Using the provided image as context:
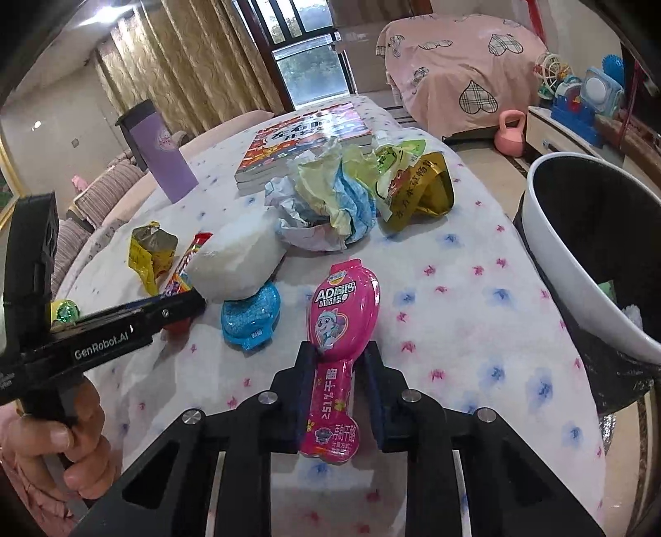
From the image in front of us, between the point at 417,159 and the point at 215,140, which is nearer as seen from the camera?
the point at 417,159

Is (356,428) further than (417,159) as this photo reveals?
No

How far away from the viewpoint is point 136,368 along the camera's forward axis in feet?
0.525

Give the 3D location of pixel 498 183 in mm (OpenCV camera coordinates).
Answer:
(709, -438, 877)

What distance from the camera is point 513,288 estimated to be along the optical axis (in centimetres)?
11.3

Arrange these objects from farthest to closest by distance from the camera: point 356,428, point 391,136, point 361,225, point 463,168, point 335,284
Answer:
point 391,136 → point 463,168 → point 361,225 → point 335,284 → point 356,428

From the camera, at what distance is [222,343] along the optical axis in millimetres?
152

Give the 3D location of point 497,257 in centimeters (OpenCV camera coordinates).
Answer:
(9.6, -1.6, 12.9)

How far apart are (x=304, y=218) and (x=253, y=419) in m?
0.112

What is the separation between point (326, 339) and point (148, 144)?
0.405m

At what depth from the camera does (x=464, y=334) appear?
4.41 inches

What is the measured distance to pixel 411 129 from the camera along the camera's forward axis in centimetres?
27.3

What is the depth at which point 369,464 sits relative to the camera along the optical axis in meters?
0.089

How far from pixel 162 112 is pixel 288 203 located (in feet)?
8.575

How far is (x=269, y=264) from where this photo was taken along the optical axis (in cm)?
15.7

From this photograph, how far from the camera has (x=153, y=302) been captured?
5.21 inches

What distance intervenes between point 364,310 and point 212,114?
2432 mm

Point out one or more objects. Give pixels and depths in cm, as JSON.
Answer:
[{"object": "white-rimmed bin", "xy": [553, 264], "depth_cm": 10.0}, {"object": "pink cheese-stick wrapper", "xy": [342, 297], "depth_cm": 11.9}, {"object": "gold pouch", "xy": [421, 194], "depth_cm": 14.0}]
